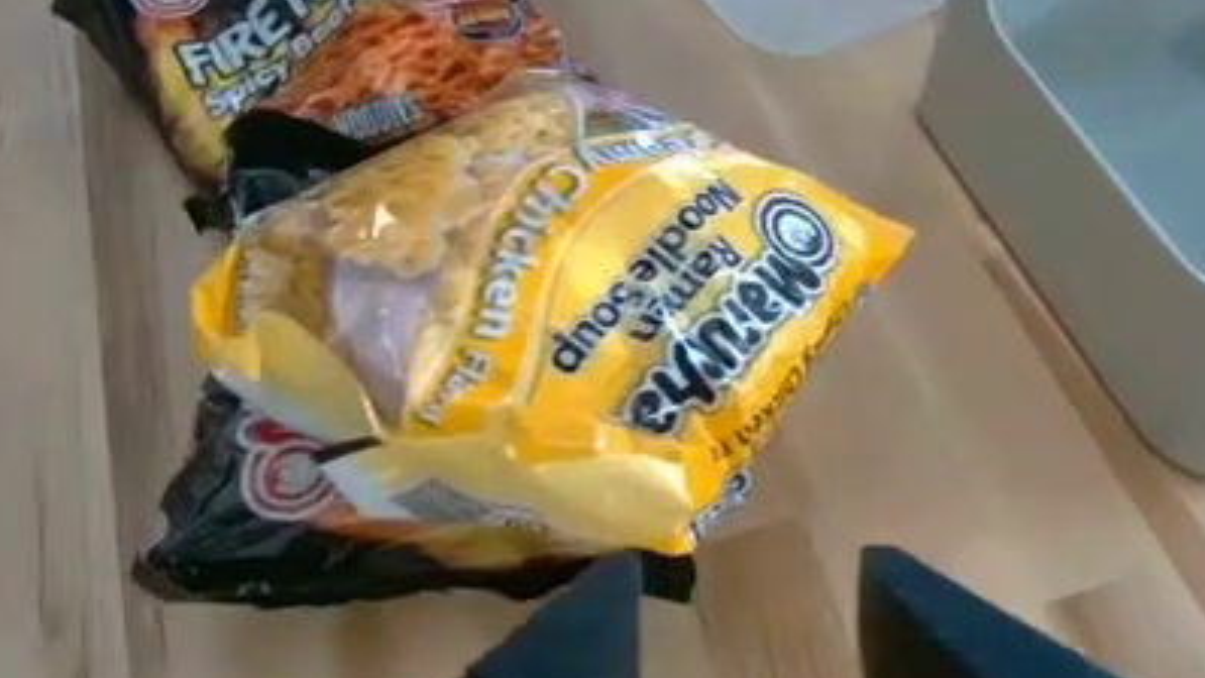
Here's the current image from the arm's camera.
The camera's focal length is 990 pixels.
Checking the yellow packet at (543, 307) against the dark Maruchan noodle packet at (340, 28), the one with less depth is the yellow packet.
The real width of the yellow packet at (543, 307) is roughly 10.5 cm.
